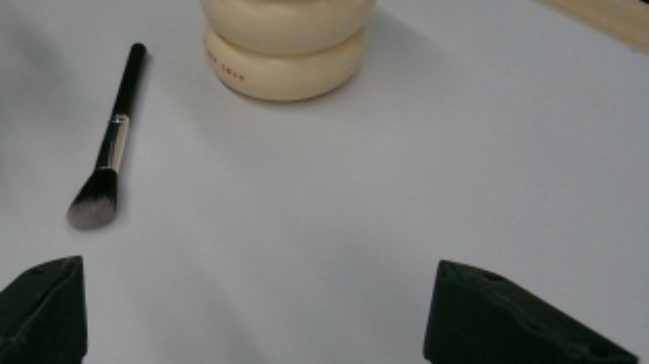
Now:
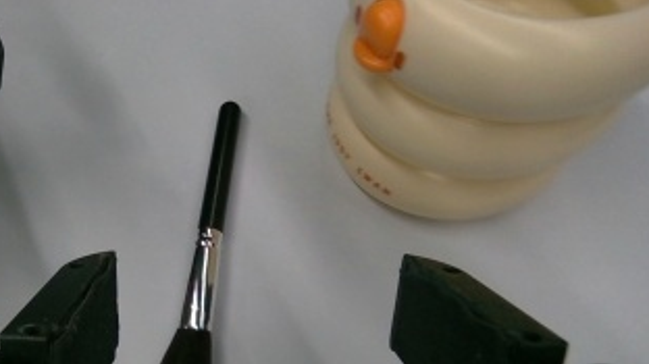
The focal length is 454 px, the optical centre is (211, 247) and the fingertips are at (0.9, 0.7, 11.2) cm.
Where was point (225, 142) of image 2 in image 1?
[132, 64]
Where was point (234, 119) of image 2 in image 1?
[140, 53]
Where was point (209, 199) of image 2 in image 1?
[119, 97]
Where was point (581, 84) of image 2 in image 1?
out of view
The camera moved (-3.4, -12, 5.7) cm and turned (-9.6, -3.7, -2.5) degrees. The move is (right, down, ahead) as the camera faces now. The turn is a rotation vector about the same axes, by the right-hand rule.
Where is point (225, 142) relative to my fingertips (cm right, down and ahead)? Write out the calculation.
In image 1: (132, 64)
Lens distortion: small
Without the rotation = (132, 64) rotated by (9.6, 3.7, 2.5) degrees = (167, -33)
Shift in y = -33 - 142 = -175 px
Pixels from centre = -33 - 247 = -280 px
Depth = (focal length · move down - pixels from centre · move ahead) / shift = (454 · (-12) - (-280) · 5.7) / (-175) = (-5448 - (-1596)) / (-175) = -3852 / (-175) = 22.0 cm
Right of the camera = (x - centre x) · depth / focal length = (225 - 211) · 22.0 / 454 = 0.7 cm
Down from the camera = (y - centre y) · depth / focal length = (142 - 247) · 22.0 / 454 = -5.1 cm
Offset = (right, down, depth) - fingertips = (0.7, -5.1, 22.0) - (0.9, 0.7, 11.2) = (-0.2, -5.8, 10.8) cm
Between the fingers? no
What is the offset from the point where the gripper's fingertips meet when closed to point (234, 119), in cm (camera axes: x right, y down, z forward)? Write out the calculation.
In image 1: (140, 53)
Lens distortion: small
Without the rotation = (140, 53) rotated by (9.6, 3.7, 2.5) degrees = (176, -45)
Shift in y = -45 - 119 = -164 px
Pixels from centre = -45 - 247 = -292 px
Depth = (focal length · move down - pixels from centre · move ahead) / shift = (454 · (-12) - (-292) · 5.7) / (-164) = (-5448 - (-1664.4)) / (-164) = -3783.6 / (-164) = 23.1 cm
Right of the camera = (x - centre x) · depth / focal length = (234 - 211) · 23.1 / 454 = 1.2 cm
Down from the camera = (y - centre y) · depth / focal length = (119 - 247) · 23.1 / 454 = -6.5 cm
Offset = (right, down, depth) - fingertips = (1.2, -6.5, 23.1) - (0.9, 0.7, 11.2) = (0.3, -7.2, 11.9) cm
Between the fingers? no
